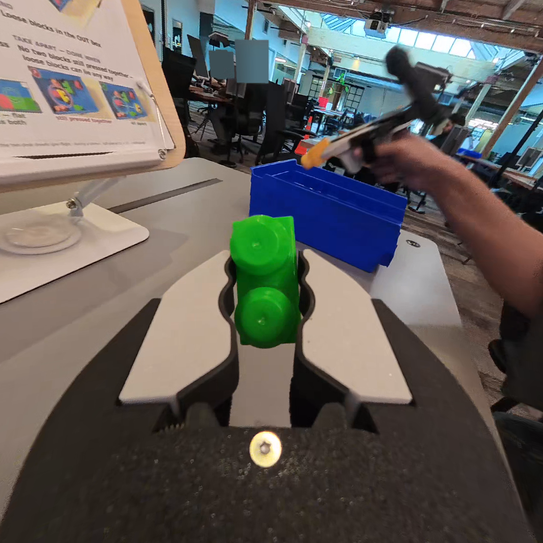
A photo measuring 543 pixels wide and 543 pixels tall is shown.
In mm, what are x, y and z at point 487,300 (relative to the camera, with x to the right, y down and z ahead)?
(1693, 224, 2002)

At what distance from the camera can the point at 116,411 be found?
5.9 centimetres

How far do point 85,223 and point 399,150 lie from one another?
0.496 meters

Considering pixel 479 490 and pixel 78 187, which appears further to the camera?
pixel 78 187

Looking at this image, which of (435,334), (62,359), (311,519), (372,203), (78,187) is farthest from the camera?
(372,203)

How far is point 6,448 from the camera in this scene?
0.163 meters

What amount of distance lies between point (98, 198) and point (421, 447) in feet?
1.831

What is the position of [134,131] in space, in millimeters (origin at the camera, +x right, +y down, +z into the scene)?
(-160, -164, 298)

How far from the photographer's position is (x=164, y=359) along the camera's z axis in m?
0.071

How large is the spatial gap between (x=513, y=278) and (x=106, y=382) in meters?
0.475

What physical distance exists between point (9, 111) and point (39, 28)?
0.293 ft

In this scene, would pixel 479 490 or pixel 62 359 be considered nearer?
pixel 479 490

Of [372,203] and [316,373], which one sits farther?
[372,203]

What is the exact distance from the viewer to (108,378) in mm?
65

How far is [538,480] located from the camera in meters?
0.298

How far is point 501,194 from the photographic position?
3429 millimetres

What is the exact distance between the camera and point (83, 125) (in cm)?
25.0

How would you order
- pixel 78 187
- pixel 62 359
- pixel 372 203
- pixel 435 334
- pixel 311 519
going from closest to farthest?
1. pixel 311 519
2. pixel 62 359
3. pixel 435 334
4. pixel 78 187
5. pixel 372 203

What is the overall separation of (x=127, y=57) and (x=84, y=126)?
0.118 meters

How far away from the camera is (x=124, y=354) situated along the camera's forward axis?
0.072 meters

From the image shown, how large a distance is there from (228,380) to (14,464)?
0.640 ft

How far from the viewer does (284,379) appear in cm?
25.1

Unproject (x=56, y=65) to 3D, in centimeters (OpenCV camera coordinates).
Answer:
(-19.8, -19.0, 23.4)
